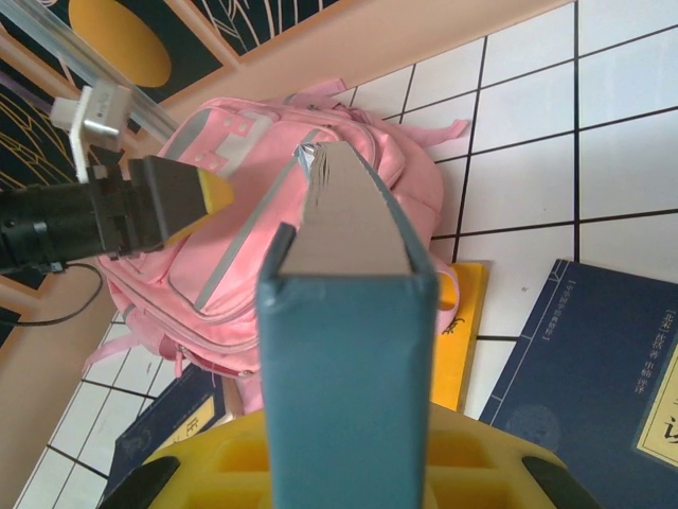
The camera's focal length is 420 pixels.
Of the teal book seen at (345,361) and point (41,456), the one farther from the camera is point (41,456).
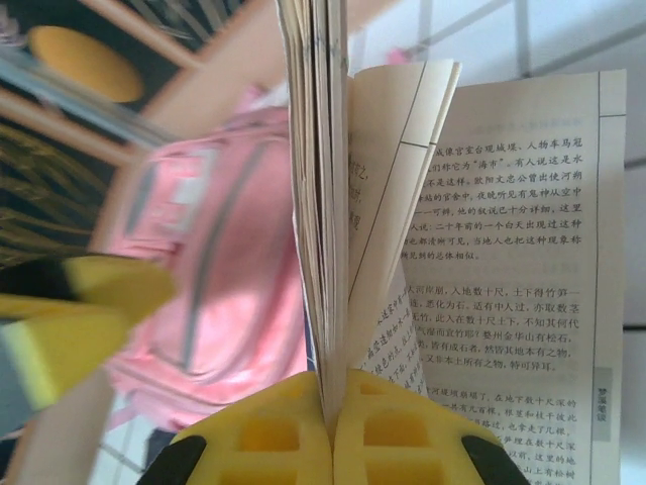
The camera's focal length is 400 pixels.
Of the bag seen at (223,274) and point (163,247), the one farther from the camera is point (163,247).
